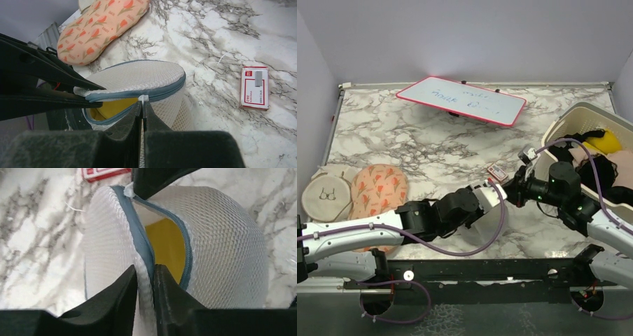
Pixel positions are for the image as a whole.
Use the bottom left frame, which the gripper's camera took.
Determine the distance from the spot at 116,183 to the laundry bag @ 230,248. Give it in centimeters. 22.4 centimeters.
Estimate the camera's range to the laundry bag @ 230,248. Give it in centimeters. 15.7 centimeters.
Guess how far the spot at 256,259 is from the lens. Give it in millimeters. 171 millimeters.
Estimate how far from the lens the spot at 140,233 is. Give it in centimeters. 13.8 centimeters.
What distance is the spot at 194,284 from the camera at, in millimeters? 149 millimeters.
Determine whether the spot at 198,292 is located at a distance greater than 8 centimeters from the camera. Yes.
